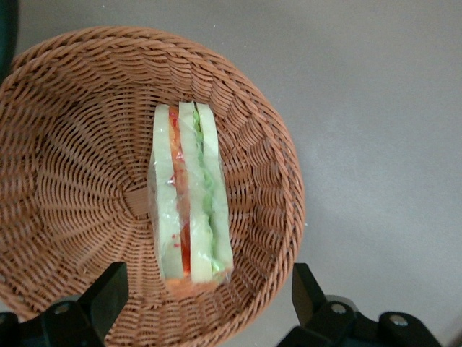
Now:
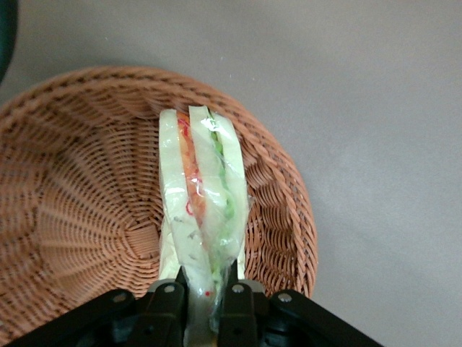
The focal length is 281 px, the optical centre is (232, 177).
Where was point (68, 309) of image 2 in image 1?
[68, 270]
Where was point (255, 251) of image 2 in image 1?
[247, 211]
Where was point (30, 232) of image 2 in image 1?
[31, 195]
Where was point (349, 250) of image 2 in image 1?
[336, 212]
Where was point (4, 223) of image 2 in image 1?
[6, 184]
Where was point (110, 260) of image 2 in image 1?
[109, 221]
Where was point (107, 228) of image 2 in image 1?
[106, 190]
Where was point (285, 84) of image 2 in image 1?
[275, 52]
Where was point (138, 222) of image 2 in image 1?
[135, 183]
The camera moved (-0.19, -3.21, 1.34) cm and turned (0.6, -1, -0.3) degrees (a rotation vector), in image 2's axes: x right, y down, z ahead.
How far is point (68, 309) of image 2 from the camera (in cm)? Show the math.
Match in image 1: (68, 270)
Lens distortion: small
Corrected for the turn = (68, 270) rotated by (-0.6, 1, 0.3) degrees = (73, 271)
Shift in y = 271 - 309 = -38 px
Pixels from centre = 271 - 177 = 94 px
Depth = (focal length * move down - pixels from centre * move ahead) / shift = (281 * (-3.21) - 94 * 1.34) / (-38) = (-902.01 - 125.96) / (-38) = -1027.97 / (-38) = 27.1 cm
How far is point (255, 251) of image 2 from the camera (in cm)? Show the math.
Match in image 1: (247, 211)
Lens distortion: small
Corrected for the turn = (247, 211) rotated by (-0.6, 1, 0.3) degrees = (252, 214)
Shift in y = 214 - 251 = -37 px
Pixels from centre = 214 - 177 = 37 px
Depth = (focal length * move down - pixels from centre * move ahead) / shift = (281 * (-3.21) - 37 * 1.34) / (-37) = (-902.01 - 49.58) / (-37) = -951.59 / (-37) = 25.7 cm
